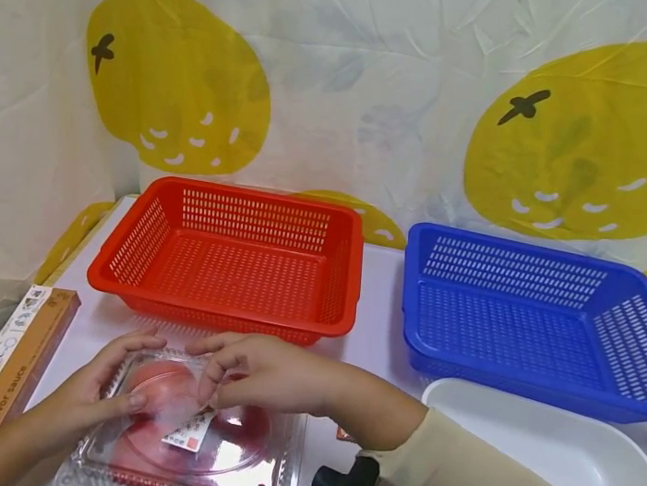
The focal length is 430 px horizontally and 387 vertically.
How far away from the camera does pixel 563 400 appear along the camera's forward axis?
0.564m

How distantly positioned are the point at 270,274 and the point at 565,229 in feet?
1.522

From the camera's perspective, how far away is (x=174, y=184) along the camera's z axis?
0.707m

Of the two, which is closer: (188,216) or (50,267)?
(50,267)

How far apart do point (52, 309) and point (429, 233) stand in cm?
56.9

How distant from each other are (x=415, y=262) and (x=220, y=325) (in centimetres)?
29.5

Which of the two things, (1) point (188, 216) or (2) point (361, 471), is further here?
(1) point (188, 216)

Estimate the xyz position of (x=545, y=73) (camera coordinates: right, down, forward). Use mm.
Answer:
(267, -228, 553)

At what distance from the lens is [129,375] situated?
0.455m

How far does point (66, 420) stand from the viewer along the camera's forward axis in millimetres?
383

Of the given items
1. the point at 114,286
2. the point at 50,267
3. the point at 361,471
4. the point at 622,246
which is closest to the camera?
the point at 361,471

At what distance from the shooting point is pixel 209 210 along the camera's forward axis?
741 millimetres

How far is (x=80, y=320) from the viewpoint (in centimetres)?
59.4

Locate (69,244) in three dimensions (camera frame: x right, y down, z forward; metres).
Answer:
(-0.414, 0.005, 0.663)

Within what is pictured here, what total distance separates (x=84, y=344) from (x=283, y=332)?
0.910ft

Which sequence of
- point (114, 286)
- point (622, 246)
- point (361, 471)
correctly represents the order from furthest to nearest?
point (622, 246) → point (114, 286) → point (361, 471)

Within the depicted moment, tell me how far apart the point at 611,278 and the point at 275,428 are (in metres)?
0.571

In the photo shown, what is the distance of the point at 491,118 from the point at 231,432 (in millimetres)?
529

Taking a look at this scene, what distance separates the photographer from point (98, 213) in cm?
73.6

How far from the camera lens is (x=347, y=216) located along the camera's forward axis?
2.286 ft

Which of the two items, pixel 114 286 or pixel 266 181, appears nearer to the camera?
pixel 114 286

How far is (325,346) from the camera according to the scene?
628 millimetres

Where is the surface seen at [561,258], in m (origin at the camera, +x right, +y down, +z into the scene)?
(0.368, 0.025, 0.732)
